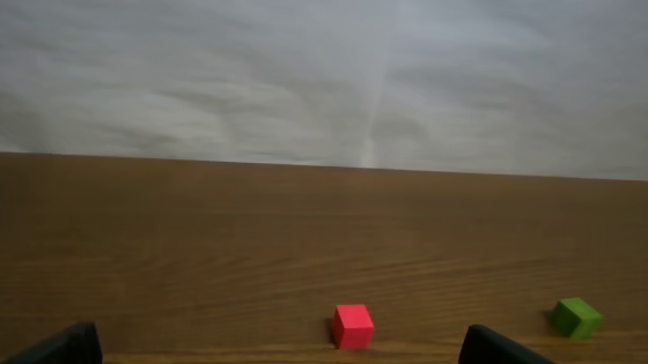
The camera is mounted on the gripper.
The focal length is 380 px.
Scanning the image from right to left, would you reach the green cube @ (x=576, y=317) before or after the gripper? Answer in JSON.
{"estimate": "before"}

If I'm facing the camera, should I look to my left or right of the pink-red cube @ (x=353, y=326) to find the green cube @ (x=576, y=317)? Answer in JSON.
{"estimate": "left"}

